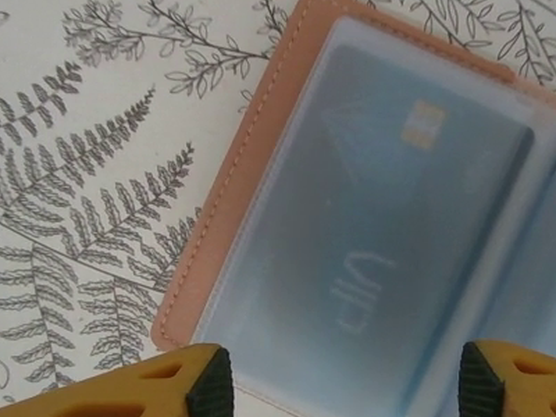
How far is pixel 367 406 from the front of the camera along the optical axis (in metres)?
0.140

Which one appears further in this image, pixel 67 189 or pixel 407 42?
pixel 67 189

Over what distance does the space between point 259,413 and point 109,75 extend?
0.101 meters

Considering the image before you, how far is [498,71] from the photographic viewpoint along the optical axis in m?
0.134

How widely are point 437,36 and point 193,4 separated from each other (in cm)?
6.5

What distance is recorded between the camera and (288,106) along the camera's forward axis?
142 mm

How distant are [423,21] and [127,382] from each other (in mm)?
108

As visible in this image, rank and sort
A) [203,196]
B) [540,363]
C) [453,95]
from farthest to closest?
[203,196] > [453,95] > [540,363]

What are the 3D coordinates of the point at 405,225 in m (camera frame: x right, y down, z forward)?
(0.032, 0.004, 0.134)

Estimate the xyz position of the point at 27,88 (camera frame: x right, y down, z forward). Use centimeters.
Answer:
(-6.9, -3.4, 15.8)

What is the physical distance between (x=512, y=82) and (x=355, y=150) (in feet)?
0.148

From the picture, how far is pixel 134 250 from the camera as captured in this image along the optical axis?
0.157 m

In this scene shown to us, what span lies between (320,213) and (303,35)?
1.84 inches

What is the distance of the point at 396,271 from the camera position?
0.443ft

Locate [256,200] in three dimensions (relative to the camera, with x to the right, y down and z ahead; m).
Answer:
(-0.005, -0.002, 0.142)

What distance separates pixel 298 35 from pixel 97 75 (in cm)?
5.6

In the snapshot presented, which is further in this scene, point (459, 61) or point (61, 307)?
point (61, 307)

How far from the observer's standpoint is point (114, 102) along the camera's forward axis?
0.154m

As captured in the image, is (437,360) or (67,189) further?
(67,189)

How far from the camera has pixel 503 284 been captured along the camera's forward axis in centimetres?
13.0

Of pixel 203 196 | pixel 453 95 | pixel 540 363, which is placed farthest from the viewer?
pixel 203 196

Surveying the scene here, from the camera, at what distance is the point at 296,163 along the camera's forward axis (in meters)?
0.137

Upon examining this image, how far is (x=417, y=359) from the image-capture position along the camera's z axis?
136 millimetres
